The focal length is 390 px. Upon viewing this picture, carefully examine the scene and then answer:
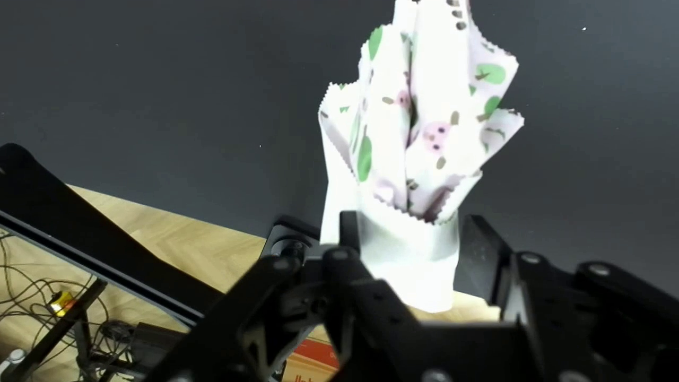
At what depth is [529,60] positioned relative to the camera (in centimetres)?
35.1

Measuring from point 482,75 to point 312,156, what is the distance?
11.62 inches

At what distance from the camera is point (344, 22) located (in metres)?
0.351

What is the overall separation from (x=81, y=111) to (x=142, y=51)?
113 mm

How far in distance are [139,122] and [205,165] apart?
8.2 centimetres

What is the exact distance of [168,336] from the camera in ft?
5.999

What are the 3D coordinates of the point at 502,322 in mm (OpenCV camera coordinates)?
(41, 33, 99)

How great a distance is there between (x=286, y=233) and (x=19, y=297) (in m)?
2.062

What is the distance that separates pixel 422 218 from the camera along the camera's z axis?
157 millimetres

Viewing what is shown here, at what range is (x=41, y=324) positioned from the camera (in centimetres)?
191.1

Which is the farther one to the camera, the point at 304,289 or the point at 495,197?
the point at 495,197

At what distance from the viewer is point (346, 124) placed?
0.176m

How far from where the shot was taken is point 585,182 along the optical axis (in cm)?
41.0

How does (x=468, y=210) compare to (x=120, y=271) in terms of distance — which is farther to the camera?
(x=468, y=210)

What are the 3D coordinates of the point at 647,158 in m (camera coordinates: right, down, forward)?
(0.305, -0.034, 0.388)

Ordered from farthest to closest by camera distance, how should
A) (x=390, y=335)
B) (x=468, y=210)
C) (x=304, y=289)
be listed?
(x=468, y=210)
(x=304, y=289)
(x=390, y=335)

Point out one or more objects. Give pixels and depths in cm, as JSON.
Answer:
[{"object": "cloth", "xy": [424, 144], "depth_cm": 14.5}]

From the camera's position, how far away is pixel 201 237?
1521 mm
